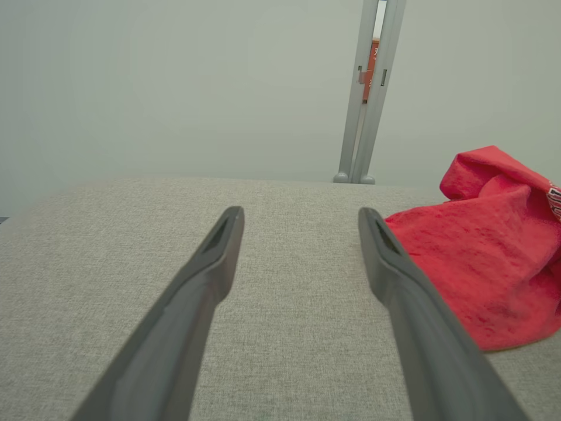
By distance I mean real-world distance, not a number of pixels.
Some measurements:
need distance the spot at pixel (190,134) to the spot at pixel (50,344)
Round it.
About 0.57 meters.
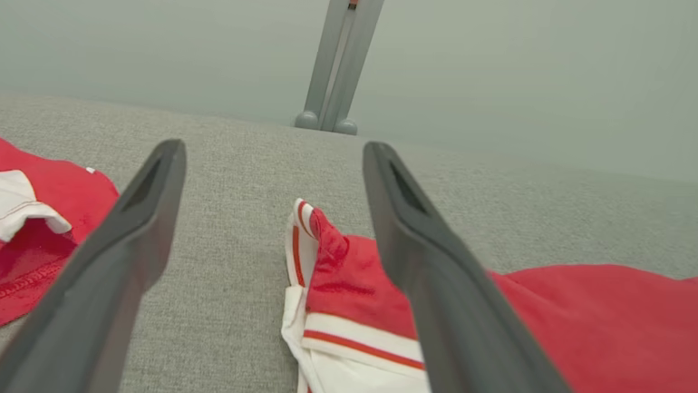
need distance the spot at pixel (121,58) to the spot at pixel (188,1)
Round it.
About 0.14 meters.
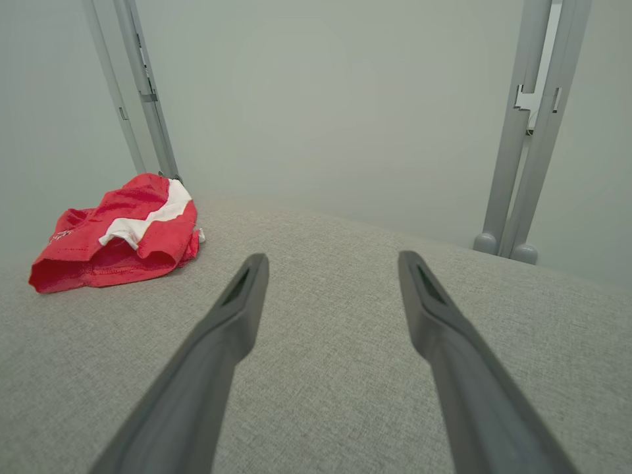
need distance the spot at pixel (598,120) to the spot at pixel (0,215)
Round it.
About 1.24 meters.
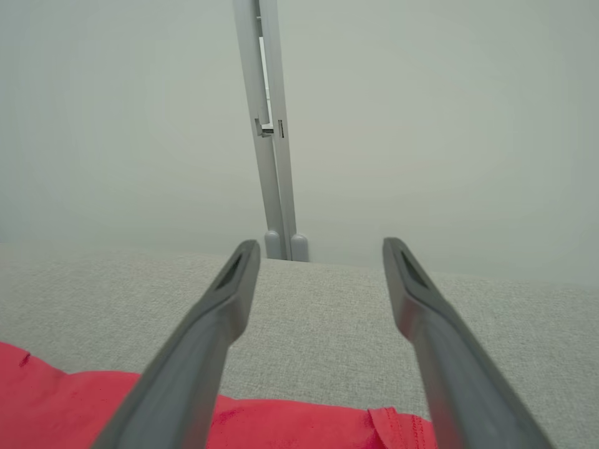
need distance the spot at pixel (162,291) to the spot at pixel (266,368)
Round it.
About 0.18 meters.
